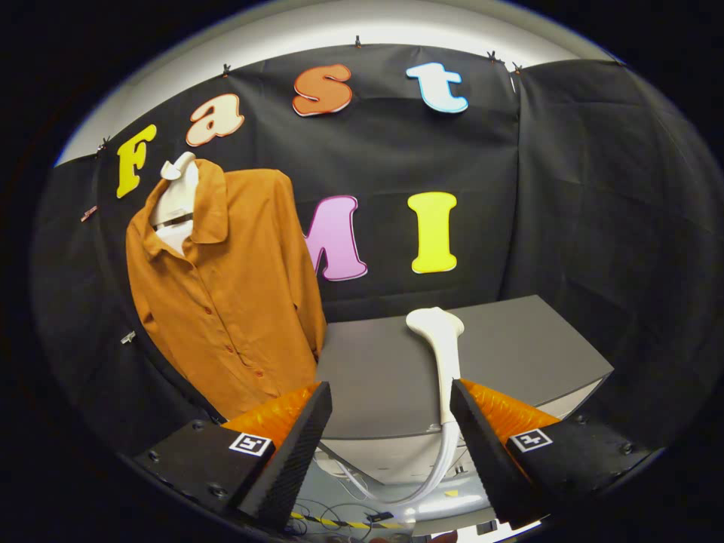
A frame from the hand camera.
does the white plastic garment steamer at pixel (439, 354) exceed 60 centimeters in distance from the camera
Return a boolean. false
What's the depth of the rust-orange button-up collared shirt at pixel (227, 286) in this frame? The camera is separated from the rust-orange button-up collared shirt at pixel (227, 286) by 36.7 centimeters.
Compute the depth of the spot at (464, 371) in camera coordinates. The estimated depth of the spot at (464, 371) from the camera is 34.4 centimeters.
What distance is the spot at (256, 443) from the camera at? The camera sees the spot at (256, 443) at a depth of 6.3 centimeters.
